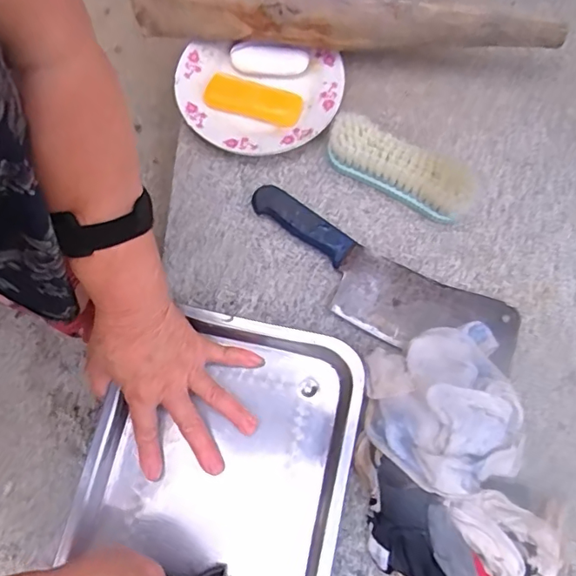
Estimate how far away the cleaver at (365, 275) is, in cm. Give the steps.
Edges: (251, 206), (516, 342)
Actual size ≈ 28.1 cm
Apparent size = √((516 - 251)² + (342 - 206)²) = 298 px
Focal length ≈ 510 px
Distance from the camera = focal length × actual size / apparent size = 510 × 28.1 / 298 = 48.1 cm
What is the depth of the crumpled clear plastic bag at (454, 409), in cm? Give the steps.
Edges: (444, 327), (444, 496)
Actual size ≈ 14.2 cm
Apparent size = 496 - 327 = 169 px
Distance from the camera = focal length × actual size / apparent size = 510 × 14.2 / 169 = 42.9 cm
